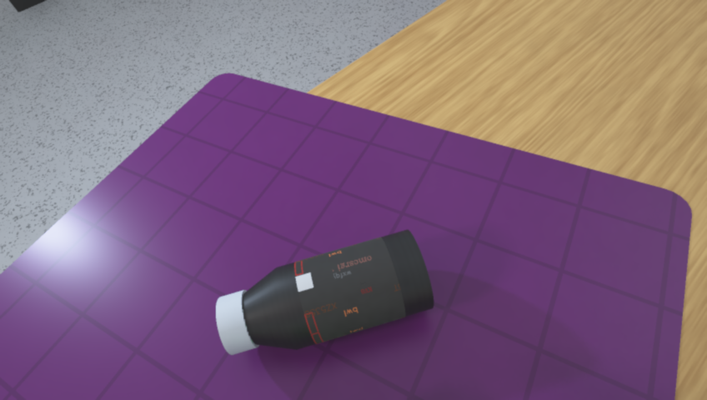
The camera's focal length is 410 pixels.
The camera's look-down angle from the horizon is 53 deg.
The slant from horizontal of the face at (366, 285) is 27 deg.
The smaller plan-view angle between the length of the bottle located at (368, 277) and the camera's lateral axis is 15 deg.
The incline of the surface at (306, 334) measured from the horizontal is 70 deg.
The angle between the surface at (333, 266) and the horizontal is 11 deg.
